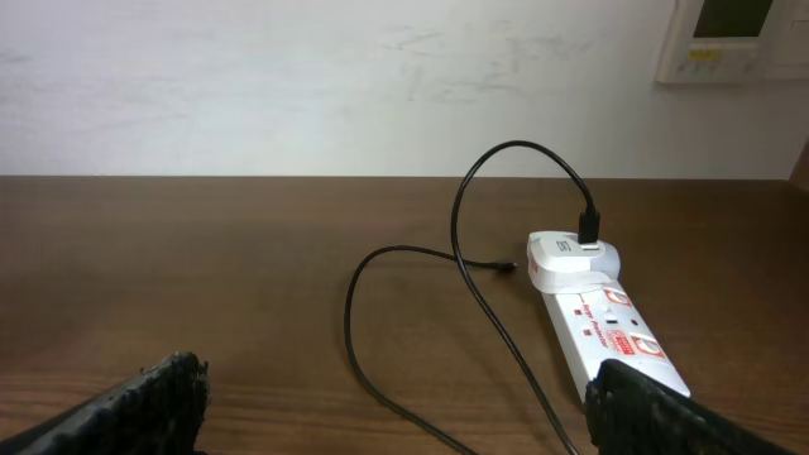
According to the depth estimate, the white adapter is 304 mm from the camera.
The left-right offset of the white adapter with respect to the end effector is 149 mm right.
